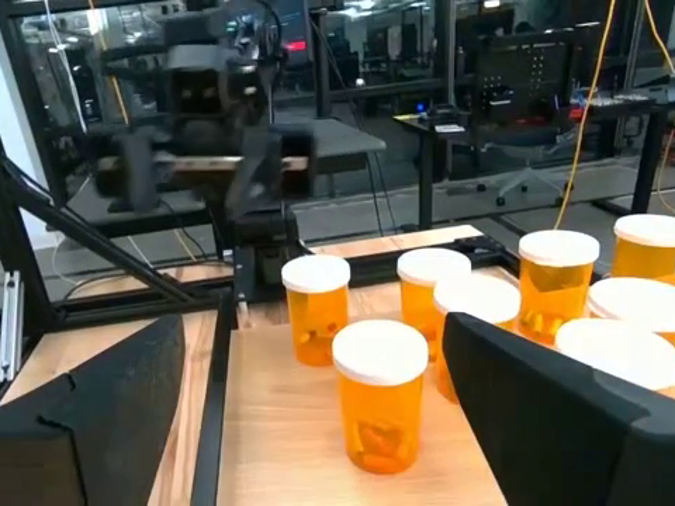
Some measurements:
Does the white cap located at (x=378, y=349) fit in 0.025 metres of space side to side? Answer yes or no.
no
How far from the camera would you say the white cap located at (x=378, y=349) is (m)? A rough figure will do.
About 0.22 metres.
